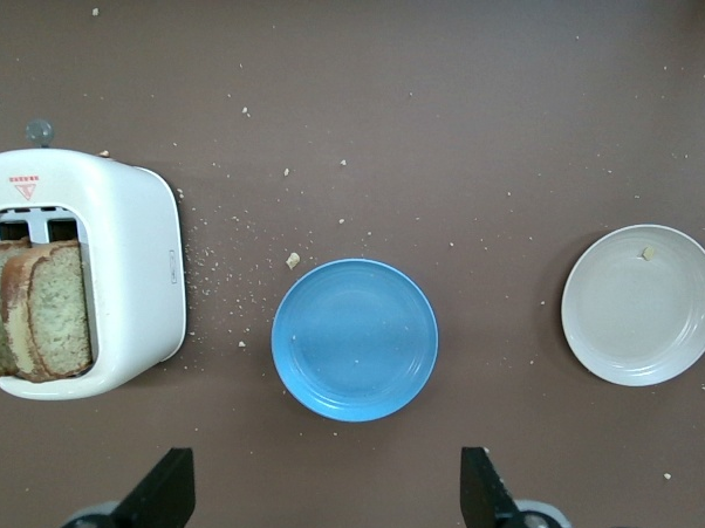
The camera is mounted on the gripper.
the white toaster seen at (x=45, y=196) lateral position vs fingertips:
Left by 255 mm.
fingertip offset to the bread slice seen at (x=45, y=319):
Left by 228 mm, then up by 21 mm, then forward by 180 mm.
gripper line to the white toaster seen at (x=45, y=196), vertical (wrist cam):
Up by 119 mm.
